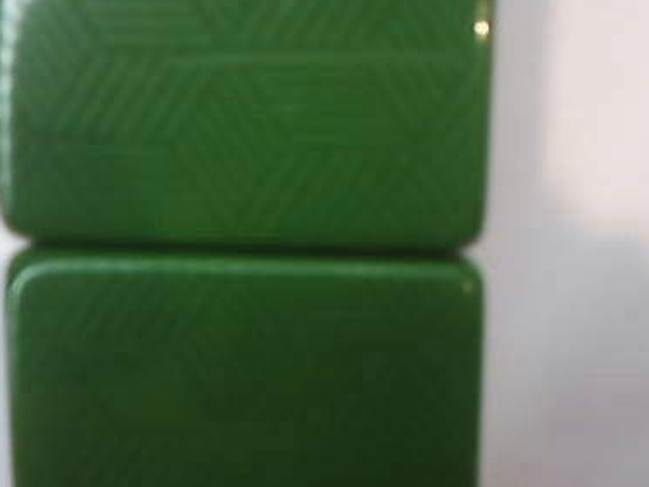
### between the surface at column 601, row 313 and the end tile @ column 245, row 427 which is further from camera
The surface at column 601, row 313 lies farther out.

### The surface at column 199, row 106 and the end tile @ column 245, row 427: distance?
Approximately 0.029 m.

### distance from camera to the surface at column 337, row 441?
0.071 m or so.

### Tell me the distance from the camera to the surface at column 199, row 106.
Its depth is about 0.068 m.

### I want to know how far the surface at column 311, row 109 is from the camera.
It's about 0.068 m away.

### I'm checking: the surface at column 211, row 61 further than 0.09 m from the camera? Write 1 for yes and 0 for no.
0

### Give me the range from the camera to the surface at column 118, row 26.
The depth is 0.068 m.

